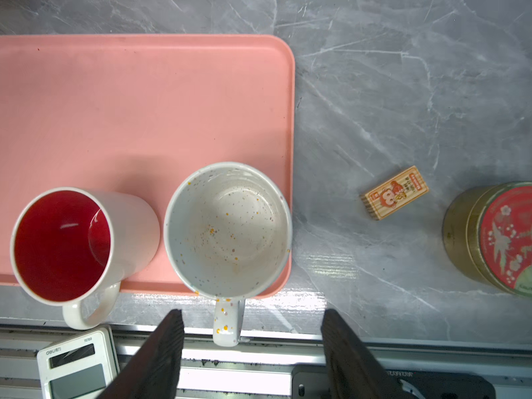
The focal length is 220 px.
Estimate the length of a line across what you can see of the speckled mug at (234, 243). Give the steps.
Real span ≈ 8.9 cm
Endpoints: (195, 172), (262, 292)
Apparent span = √((262 − 195)² + (292 − 172)²) = 137 px
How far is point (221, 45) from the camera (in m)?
0.261
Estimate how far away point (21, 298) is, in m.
0.258
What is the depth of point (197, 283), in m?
0.155
